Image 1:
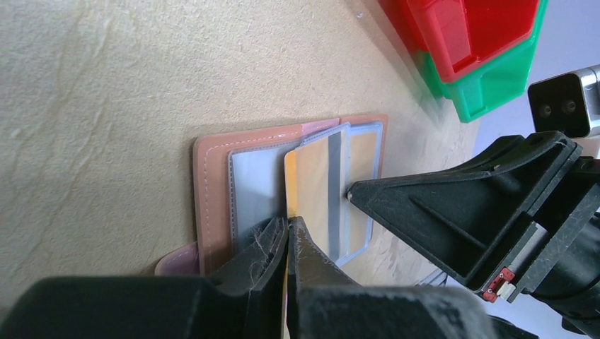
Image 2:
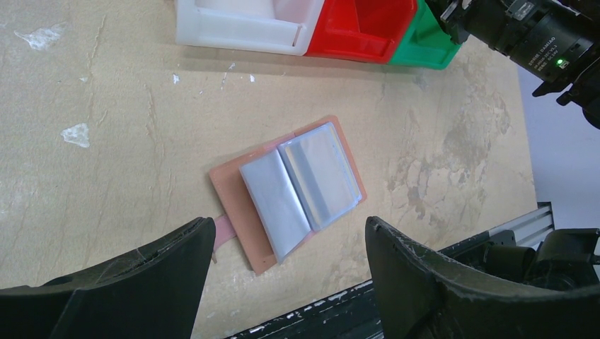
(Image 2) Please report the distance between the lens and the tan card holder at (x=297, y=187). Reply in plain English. Looks like 29.5 centimeters.
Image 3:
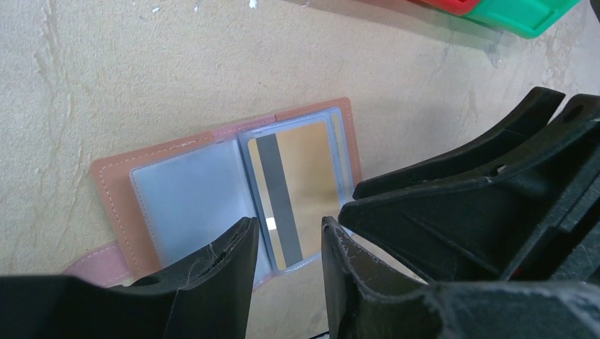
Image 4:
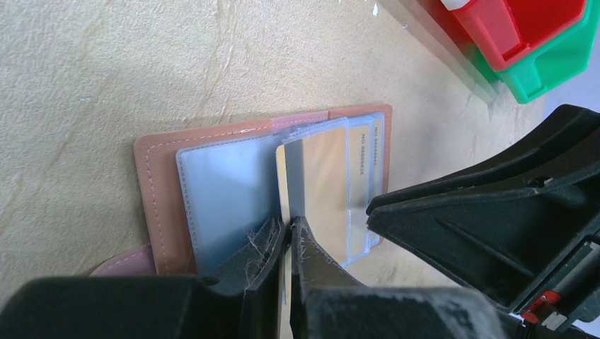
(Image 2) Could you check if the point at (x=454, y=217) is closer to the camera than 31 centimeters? No
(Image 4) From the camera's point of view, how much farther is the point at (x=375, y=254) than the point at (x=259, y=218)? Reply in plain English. It's 9.5 centimeters farther away.
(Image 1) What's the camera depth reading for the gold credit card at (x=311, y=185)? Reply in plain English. Close to 16.0 centimeters.
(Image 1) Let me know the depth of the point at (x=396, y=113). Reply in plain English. Somewhere near 25.8 centimeters.
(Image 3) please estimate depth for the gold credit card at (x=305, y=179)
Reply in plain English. That's 20.2 centimeters.
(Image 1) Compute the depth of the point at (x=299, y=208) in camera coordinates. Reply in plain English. Looks like 15.6 centimeters.
